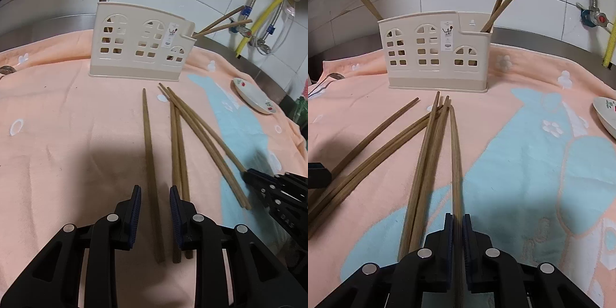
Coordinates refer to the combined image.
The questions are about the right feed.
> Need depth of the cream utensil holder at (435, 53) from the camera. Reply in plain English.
Maybe 25.4 centimeters.
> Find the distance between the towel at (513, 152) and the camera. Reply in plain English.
Approximately 18.5 centimeters.
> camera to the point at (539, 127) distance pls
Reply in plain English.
I'd estimate 22.5 centimeters.
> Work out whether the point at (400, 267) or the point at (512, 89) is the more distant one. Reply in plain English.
My answer is the point at (512, 89).
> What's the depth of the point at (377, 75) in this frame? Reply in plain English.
38.1 centimeters.
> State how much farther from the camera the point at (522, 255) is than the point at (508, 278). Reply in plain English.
About 5.0 centimeters further away.
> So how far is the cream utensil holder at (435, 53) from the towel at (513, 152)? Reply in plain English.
approx 19.9 centimeters
